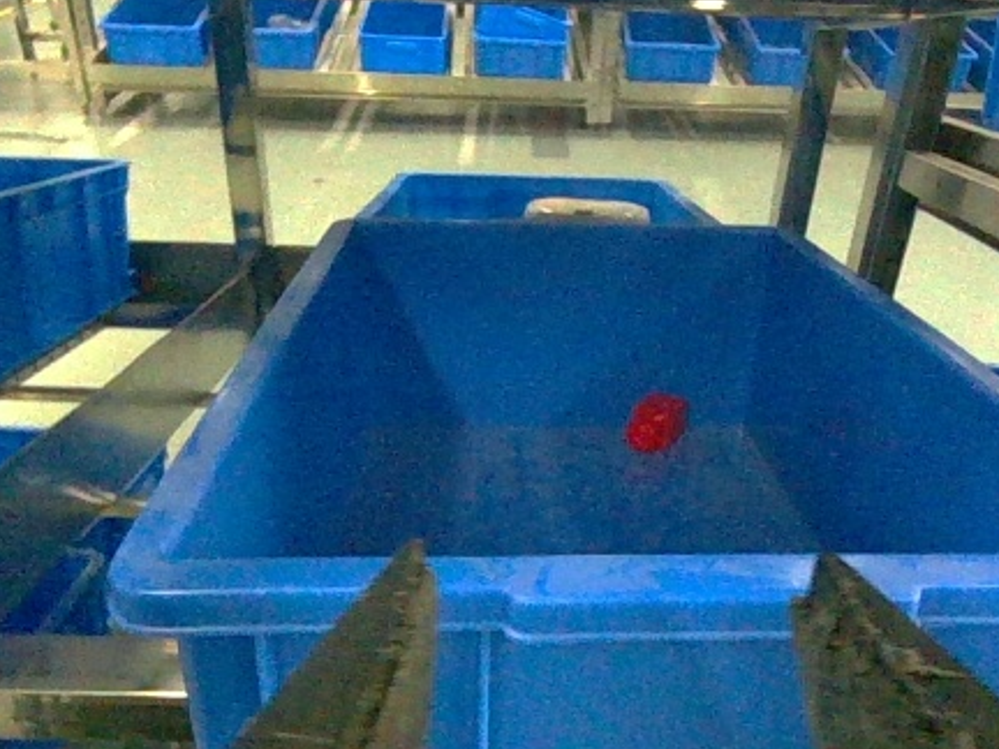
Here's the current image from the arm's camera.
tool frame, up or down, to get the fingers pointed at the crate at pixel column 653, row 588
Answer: Down
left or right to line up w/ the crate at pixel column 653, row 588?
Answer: Right
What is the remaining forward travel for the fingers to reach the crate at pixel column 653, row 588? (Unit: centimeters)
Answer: 12.4 cm
